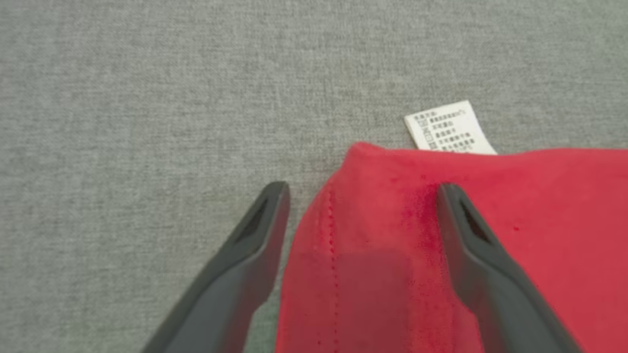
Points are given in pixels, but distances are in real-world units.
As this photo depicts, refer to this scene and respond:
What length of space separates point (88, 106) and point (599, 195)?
0.589 feet

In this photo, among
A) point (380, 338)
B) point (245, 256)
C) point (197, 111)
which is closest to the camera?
point (245, 256)

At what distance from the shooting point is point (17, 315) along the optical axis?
11.0 cm

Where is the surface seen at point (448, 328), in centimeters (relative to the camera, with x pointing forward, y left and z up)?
(10.8, -4.1, -4.6)

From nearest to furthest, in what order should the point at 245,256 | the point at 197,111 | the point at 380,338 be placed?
the point at 245,256, the point at 380,338, the point at 197,111

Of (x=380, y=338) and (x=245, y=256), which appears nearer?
(x=245, y=256)

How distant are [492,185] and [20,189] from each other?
151 mm

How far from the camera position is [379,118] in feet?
0.42

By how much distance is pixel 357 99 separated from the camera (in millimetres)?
132

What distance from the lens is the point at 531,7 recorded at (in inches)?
5.88

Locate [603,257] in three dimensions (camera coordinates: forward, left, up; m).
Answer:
(0.117, -0.099, -0.028)

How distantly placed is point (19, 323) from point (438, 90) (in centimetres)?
15.0

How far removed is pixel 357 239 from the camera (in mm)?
110

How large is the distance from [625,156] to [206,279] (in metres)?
0.15

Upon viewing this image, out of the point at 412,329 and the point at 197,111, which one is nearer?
the point at 412,329

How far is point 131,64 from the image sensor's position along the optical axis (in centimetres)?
13.5

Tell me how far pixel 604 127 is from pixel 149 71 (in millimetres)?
169

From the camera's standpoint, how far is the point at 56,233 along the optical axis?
0.383ft

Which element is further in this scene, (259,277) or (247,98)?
(247,98)

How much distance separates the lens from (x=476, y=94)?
13.4 centimetres

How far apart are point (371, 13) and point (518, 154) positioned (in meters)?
0.08

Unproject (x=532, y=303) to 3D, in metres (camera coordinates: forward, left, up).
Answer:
(0.065, -0.041, -0.024)

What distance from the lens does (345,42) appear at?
140 mm
